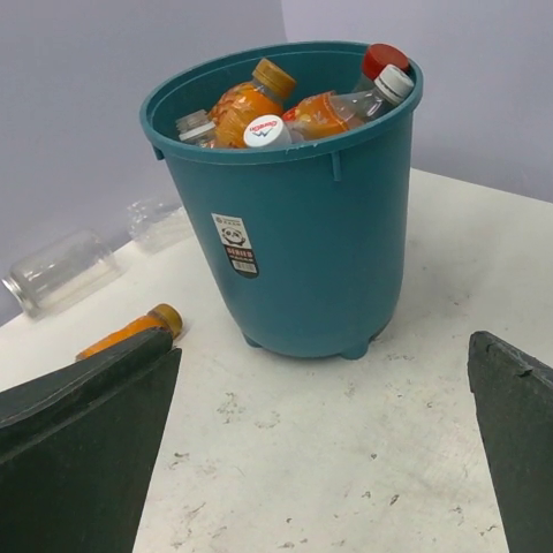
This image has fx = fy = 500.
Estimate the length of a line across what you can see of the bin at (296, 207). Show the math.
Actual size ≈ 20.3 cm
Edge pixels: (176, 184), (407, 208)
Apparent size = √((407 - 176)² + (208 - 184)²) = 232 px
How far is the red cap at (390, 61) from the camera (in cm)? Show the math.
Actual size ≈ 3.9 cm
Edge pixels: (363, 61), (408, 61)
Apparent size = 408 - 363 = 45 px
Depth = focal length · actual size / apparent size = 500 · 3.9 / 45 = 43.3 cm
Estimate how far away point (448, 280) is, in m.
0.63
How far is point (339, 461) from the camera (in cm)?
46.3
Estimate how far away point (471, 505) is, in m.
0.42
